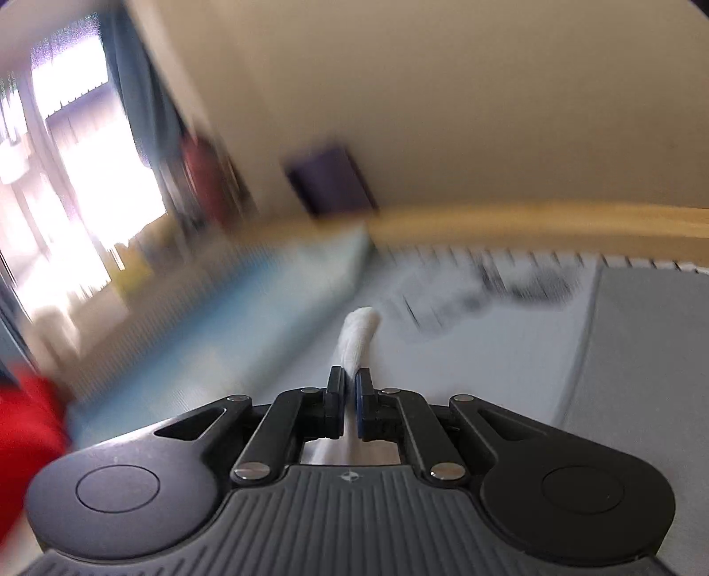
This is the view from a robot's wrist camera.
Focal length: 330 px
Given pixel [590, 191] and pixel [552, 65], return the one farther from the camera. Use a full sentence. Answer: Ranking pixel [590, 191] and pixel [552, 65] by depth, the farther comes out as pixel [590, 191].
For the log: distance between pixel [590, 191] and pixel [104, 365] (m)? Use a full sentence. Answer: Going straight from pixel [590, 191] to pixel [104, 365] covers 1.471 metres.
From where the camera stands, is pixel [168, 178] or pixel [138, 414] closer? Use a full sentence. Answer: Depth-wise, of pixel [168, 178] and pixel [138, 414], the nearer is pixel [138, 414].
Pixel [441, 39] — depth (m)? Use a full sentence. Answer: In this image, the depth of pixel [441, 39] is roughly 0.591 metres.
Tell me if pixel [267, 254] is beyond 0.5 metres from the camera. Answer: yep
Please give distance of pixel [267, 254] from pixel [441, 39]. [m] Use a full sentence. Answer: The Euclidean distance from pixel [267, 254] to pixel [441, 39] measures 0.813 metres.
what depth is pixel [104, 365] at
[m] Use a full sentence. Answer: In this image, the depth of pixel [104, 365] is roughly 0.868 metres.
